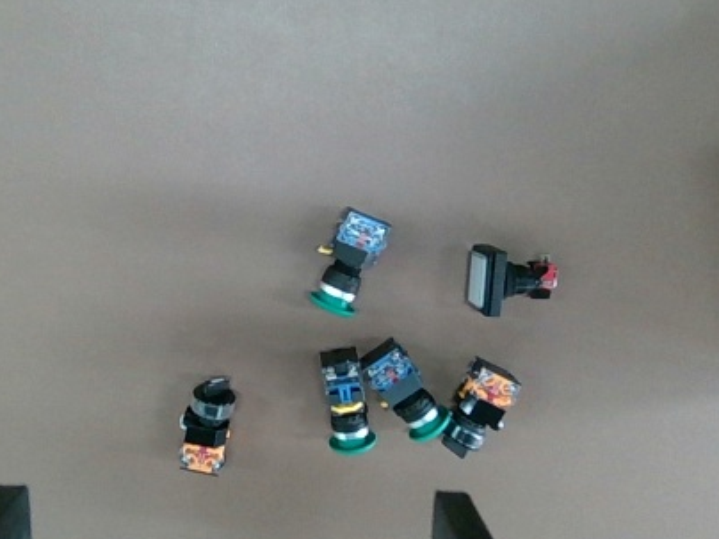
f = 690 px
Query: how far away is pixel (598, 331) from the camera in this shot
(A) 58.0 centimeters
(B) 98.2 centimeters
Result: A
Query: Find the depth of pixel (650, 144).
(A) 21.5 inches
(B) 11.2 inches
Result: A
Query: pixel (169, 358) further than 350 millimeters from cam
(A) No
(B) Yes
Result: B
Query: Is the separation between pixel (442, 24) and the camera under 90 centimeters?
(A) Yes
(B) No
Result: A
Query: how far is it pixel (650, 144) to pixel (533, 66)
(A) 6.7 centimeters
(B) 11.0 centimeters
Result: B
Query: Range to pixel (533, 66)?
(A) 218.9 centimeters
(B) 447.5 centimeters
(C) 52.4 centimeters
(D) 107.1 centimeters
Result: C
